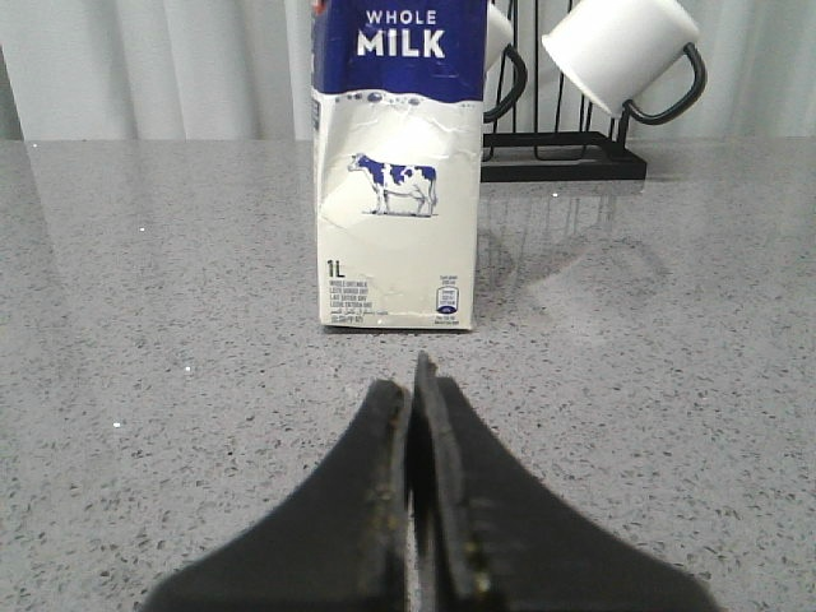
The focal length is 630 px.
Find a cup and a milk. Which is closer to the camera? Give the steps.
Cup: at (613, 47), depth ≈ 47.1 cm
Milk: at (398, 64), depth ≈ 25.1 cm
Depths: 25.1 < 47.1
Answer: milk
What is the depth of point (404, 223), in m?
0.28
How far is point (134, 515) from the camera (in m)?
0.20
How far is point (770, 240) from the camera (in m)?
0.41
